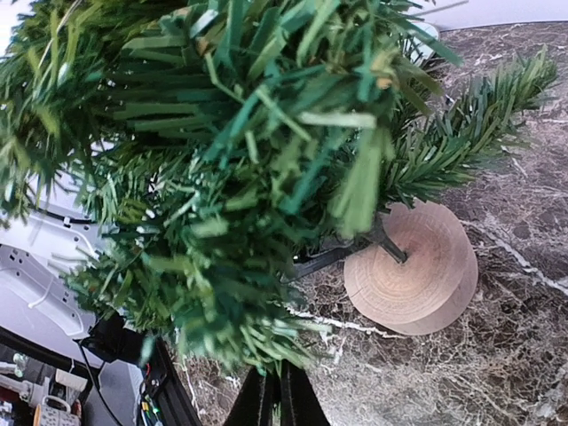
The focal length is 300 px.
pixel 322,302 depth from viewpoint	31.6 centimetres.
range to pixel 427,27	39.3 centimetres.
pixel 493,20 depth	33.8 centimetres.
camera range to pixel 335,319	29.2 centimetres.
